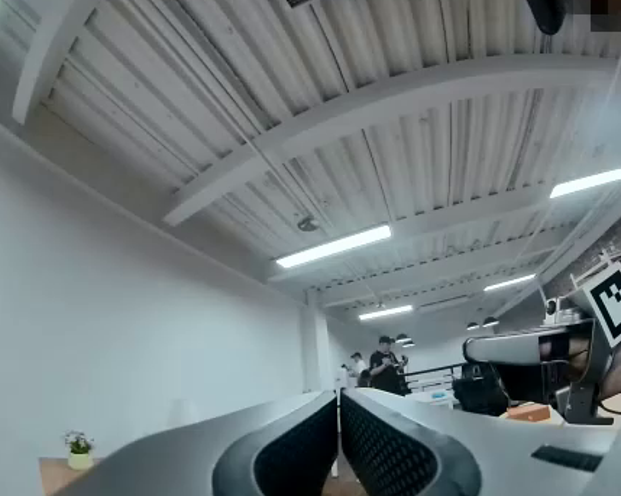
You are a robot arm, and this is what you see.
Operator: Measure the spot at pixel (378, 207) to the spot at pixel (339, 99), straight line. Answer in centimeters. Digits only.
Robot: 132
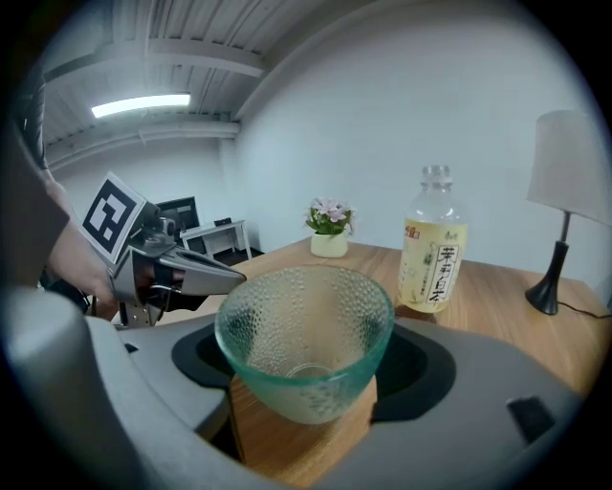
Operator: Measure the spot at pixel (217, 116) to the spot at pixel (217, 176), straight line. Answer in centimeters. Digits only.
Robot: 129
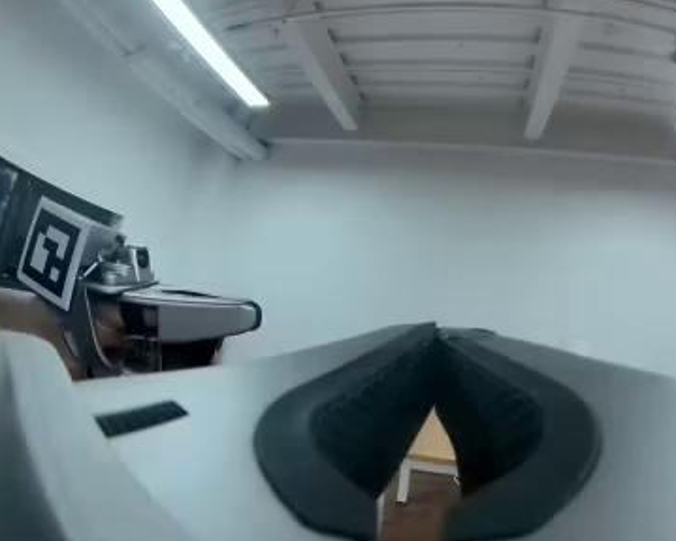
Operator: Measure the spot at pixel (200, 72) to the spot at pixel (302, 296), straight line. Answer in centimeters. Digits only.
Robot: 248
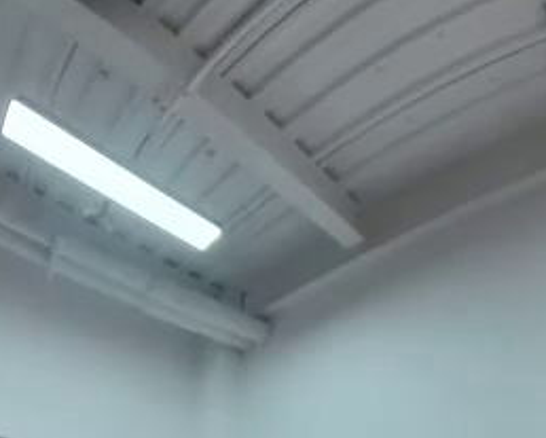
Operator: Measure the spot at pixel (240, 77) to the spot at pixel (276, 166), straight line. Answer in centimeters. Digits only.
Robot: 50
